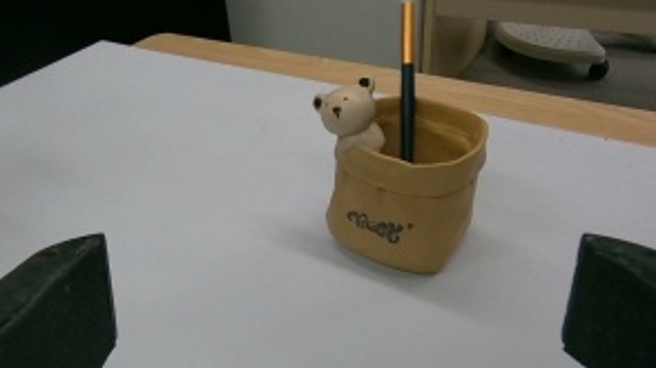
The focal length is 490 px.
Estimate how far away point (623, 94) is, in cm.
155.7
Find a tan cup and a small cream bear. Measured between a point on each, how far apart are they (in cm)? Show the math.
Tan cup: pixel (400, 204), depth ≈ 24.4 cm
Small cream bear: pixel (344, 108), depth ≈ 23.3 cm
Difference across the image ≈ 5.4 cm
Depth difference = 24.4 − 23.3 = 1.1 cm
Distance = √(difference across the image² + depth difference²) = √(5.4² + 1.1²) = 5.5 cm
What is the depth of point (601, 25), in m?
1.218
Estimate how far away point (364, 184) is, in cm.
25.0
